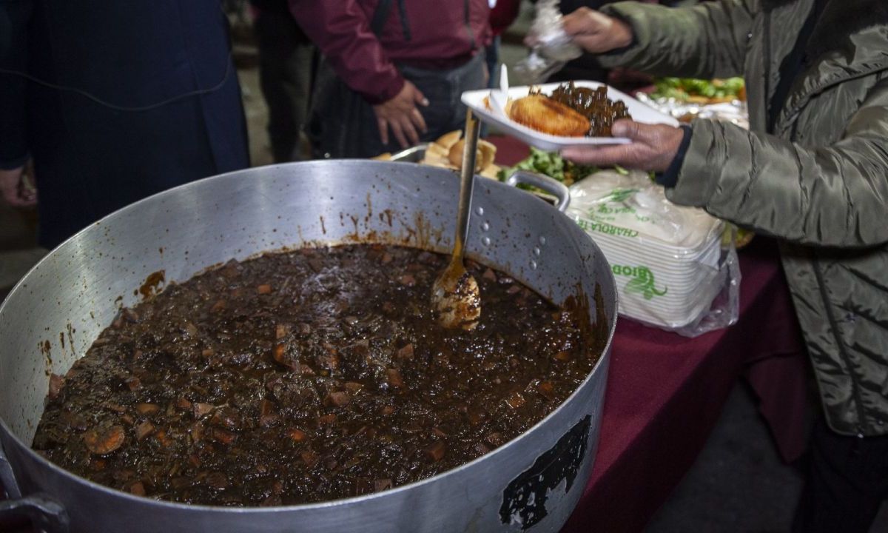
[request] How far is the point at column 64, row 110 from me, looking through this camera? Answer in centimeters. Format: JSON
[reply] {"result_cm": 136.4}
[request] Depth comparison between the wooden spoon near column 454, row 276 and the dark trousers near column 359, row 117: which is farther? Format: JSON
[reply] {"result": "dark trousers"}
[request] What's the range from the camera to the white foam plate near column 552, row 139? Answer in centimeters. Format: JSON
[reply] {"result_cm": 103.4}
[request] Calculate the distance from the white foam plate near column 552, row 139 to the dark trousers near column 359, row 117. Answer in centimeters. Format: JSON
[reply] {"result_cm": 78.4}
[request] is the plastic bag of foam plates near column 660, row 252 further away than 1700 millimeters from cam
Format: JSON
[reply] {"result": false}
